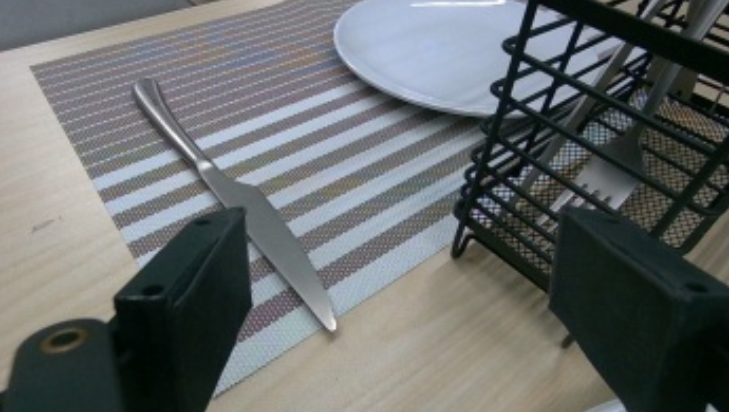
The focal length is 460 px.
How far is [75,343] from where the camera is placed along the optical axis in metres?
0.06

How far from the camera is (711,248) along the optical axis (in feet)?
0.79

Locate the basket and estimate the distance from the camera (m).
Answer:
[662, 89], 0.182 m

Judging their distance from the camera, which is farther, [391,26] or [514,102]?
[391,26]

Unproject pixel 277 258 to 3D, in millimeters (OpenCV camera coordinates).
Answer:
(-41, 25, 215)

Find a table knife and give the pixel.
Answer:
(239, 199)

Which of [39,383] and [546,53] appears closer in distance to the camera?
[39,383]

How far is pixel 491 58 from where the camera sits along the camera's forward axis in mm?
362

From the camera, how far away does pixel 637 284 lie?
0.236 ft

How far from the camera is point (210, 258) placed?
7.6 centimetres

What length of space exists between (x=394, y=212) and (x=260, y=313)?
88 mm

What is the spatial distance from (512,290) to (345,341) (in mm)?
83

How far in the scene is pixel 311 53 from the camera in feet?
1.19

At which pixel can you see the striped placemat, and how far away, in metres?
[343, 129], 0.296 metres

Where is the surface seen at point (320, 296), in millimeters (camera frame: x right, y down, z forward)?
(-19, 40, 201)

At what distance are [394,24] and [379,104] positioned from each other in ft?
0.36

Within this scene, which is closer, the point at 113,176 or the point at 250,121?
the point at 113,176

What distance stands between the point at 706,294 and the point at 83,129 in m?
0.32

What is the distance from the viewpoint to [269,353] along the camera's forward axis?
188 mm

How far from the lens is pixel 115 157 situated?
26.7 cm
